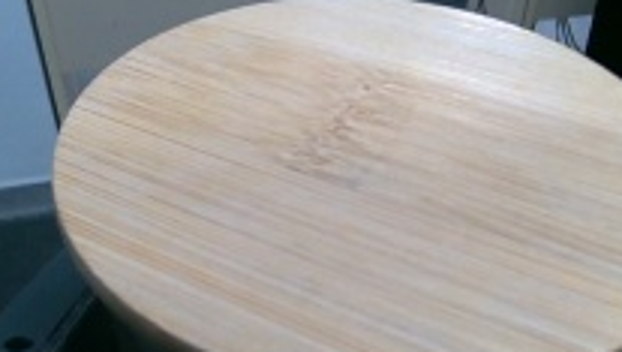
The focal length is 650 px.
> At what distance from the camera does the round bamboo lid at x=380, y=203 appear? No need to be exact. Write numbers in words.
seven centimetres
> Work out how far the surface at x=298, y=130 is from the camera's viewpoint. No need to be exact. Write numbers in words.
eight centimetres
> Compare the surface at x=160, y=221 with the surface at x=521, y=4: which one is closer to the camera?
the surface at x=160, y=221
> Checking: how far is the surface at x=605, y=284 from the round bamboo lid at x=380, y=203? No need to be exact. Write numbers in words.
two centimetres
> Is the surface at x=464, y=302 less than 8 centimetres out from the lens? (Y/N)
Y
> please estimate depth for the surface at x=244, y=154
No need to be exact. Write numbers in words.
seven centimetres
